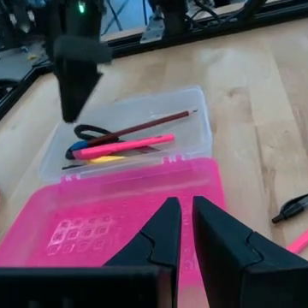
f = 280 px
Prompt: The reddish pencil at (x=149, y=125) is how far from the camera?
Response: 39.6 cm.

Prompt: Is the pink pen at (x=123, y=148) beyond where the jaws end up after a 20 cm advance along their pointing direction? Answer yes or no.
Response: Yes.

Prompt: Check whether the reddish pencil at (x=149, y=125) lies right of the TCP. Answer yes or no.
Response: No.

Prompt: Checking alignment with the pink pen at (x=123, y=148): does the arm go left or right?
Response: Left.

